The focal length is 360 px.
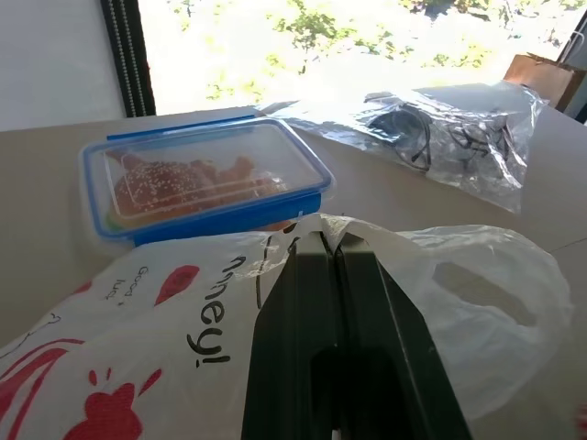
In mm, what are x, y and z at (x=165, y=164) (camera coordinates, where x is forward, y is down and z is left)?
(318, -50, 113)

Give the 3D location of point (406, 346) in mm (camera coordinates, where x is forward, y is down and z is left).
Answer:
(61, 21, -19)

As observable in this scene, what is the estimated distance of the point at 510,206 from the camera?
0.43m

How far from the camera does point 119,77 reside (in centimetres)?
82.5

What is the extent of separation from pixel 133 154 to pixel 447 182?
36.2 cm

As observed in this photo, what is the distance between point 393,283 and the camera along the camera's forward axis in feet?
0.25

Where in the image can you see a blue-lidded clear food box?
(206,183)

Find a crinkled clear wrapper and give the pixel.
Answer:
[449, 138]

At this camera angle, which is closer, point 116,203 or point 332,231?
point 332,231

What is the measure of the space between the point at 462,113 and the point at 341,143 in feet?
0.60

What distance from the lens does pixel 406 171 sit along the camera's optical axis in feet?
1.55

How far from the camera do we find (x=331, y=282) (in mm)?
76

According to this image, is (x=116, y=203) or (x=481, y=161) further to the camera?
(x=481, y=161)

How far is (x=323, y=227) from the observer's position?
106 millimetres

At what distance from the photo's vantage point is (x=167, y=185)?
11.74 inches

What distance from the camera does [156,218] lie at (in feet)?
0.88

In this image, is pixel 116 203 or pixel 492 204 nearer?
pixel 116 203

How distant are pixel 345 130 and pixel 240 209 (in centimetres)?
28.3

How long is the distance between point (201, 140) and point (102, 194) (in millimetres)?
109
